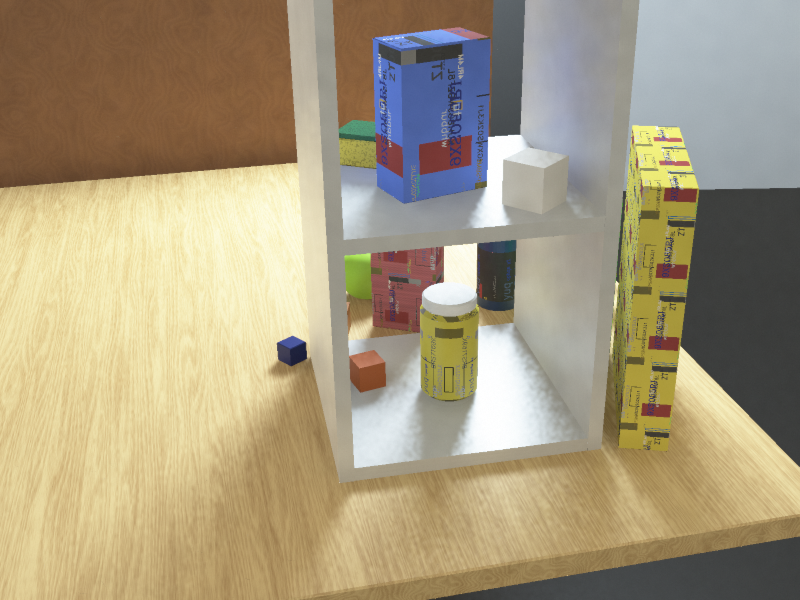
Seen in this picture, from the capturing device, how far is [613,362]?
1278 mm

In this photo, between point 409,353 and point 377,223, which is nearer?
point 377,223

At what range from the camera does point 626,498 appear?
104.3 centimetres

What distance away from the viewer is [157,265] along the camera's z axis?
1603 mm

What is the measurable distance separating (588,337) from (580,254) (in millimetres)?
90

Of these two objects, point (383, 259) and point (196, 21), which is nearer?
point (383, 259)

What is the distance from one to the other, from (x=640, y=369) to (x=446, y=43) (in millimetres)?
402

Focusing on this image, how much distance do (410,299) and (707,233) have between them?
2901 millimetres

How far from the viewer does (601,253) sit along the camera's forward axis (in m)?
1.018

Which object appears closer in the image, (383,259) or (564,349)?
(564,349)

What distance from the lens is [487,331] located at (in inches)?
52.98

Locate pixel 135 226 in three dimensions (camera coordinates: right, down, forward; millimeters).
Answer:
(-466, -130, 1756)

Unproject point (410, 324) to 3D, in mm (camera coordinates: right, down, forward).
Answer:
(15, 34, 1379)

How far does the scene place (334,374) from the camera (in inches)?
39.99

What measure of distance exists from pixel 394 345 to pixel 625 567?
1.196m

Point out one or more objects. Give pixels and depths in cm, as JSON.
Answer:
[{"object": "cube", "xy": [367, 371], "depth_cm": 120.2}]

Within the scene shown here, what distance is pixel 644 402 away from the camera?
3.588 feet

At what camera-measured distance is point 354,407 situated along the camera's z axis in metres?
1.180
